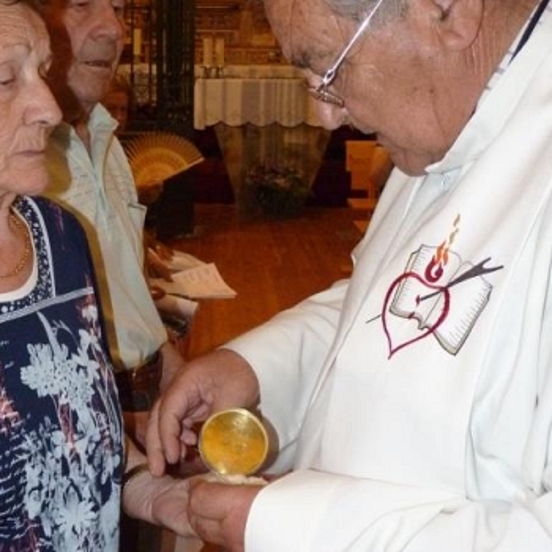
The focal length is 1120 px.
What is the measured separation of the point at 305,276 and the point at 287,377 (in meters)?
6.01

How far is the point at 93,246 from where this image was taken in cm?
277

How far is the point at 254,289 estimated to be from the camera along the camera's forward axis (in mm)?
7655

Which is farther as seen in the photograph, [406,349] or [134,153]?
[134,153]

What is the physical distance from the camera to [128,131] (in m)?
8.47

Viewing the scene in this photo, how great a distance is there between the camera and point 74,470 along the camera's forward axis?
1.79m

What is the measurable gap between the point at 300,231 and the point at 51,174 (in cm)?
718

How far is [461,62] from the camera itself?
1526 mm

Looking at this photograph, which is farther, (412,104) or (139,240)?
(139,240)

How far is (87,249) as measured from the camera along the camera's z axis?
2028 millimetres

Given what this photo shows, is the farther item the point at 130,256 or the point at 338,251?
the point at 338,251

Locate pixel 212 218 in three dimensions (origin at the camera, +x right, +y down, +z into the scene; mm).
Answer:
(-590, -532, 10353)

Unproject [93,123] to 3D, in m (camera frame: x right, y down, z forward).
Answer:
(-0.48, -0.40, 2.90)

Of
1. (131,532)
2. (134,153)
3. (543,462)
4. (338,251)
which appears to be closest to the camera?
(543,462)

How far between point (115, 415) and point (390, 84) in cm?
77

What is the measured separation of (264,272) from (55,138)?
552 centimetres

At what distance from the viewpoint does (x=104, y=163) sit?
2928mm

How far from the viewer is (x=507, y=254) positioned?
57.2 inches

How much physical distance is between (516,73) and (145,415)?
4.72 ft

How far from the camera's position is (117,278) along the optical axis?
284cm

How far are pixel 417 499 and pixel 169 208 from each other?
25.8 feet

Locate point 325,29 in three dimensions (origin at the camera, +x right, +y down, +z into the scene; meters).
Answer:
(0.07, -0.35, 1.56)

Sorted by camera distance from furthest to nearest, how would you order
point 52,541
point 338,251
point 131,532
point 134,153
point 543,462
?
point 338,251
point 134,153
point 131,532
point 52,541
point 543,462
